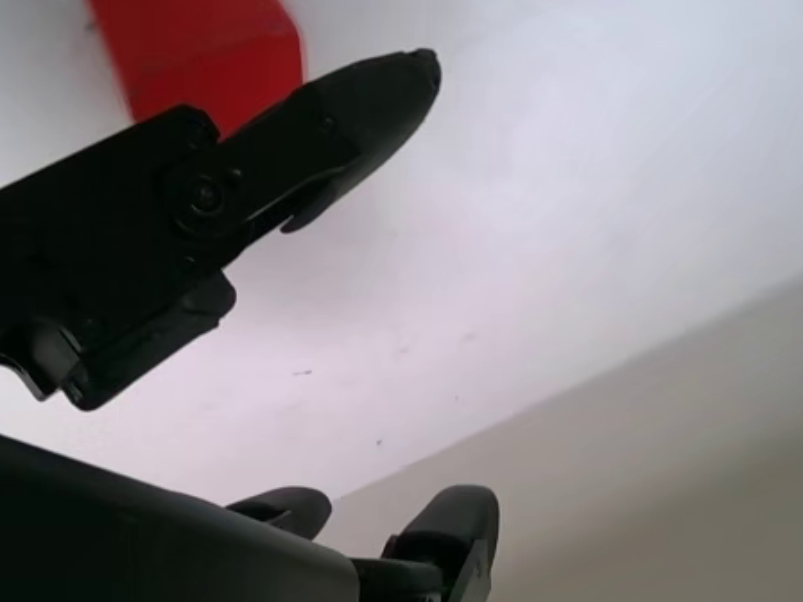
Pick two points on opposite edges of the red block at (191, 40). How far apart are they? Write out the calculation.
Physical size ≈ 4.7 cm
Endpoints: (115, 72), (282, 3)
Size in the image = √((282 − 115)² + (72 − 3)²) = 181 px
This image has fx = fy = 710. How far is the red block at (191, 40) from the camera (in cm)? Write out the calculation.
Distance = focal length × physical size / size in the image = 710 × 4.7 / 181 = 18.4 cm
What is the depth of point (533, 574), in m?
0.581
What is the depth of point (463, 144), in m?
0.289
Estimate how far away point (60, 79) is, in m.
0.215
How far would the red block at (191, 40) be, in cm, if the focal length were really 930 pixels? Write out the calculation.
Distance = focal length × physical size / size in the image = 930 × 4.7 / 181 = 24.1 cm
